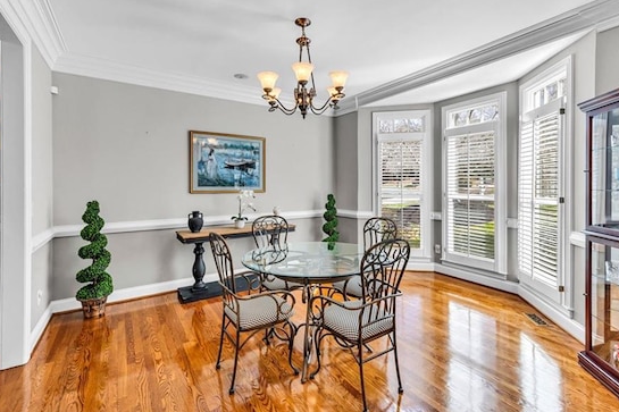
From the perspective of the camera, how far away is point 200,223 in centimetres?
408

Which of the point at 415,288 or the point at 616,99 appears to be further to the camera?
the point at 415,288

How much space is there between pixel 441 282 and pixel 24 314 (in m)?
4.47

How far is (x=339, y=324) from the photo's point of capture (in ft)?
7.35

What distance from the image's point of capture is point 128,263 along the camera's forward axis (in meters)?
3.98

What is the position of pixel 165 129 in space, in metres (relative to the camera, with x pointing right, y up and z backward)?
(-1.78, 0.95, -4.10)

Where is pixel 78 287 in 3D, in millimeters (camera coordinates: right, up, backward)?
(-2500, -879, -3708)

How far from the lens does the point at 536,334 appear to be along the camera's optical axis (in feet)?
9.84

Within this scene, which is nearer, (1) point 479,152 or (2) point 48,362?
(2) point 48,362

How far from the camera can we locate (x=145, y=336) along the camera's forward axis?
3.08m

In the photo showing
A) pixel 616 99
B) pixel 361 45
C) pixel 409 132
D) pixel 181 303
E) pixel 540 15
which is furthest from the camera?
pixel 409 132

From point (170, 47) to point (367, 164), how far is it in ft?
10.3

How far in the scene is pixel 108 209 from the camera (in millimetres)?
3810

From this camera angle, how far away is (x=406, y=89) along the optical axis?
168 inches

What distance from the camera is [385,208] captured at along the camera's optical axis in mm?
5171

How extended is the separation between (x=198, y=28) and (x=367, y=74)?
6.70 feet

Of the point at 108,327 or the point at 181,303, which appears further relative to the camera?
the point at 181,303

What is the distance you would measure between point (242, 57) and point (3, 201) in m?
2.41

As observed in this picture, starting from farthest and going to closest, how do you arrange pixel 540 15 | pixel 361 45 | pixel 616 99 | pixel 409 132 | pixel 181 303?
pixel 409 132, pixel 181 303, pixel 361 45, pixel 540 15, pixel 616 99

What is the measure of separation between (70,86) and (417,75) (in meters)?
3.92

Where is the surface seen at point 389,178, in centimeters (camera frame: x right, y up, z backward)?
(125, 44, -514)

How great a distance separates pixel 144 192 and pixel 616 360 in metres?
4.61

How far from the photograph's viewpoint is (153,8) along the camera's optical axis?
2.56 meters
